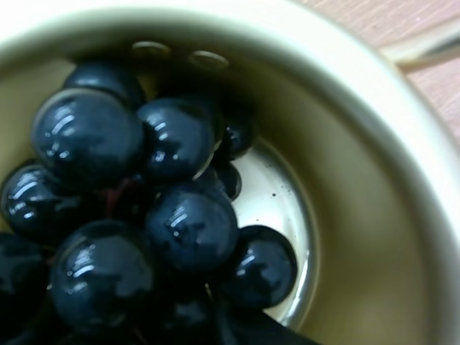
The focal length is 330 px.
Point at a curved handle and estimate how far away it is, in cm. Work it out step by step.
Position in the image: (436, 44)
Edge pixels: (420, 33), (432, 64)
Size in the image = √((432 - 420)² + (64 - 33)²) = 33 px
Actual size ≈ 1.3 cm
Distance = focal length · actual size / size in the image = 330 · 1.3 / 33 = 13.0 cm
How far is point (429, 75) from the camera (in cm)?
13.0
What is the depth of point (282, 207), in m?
0.139
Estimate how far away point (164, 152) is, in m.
0.079
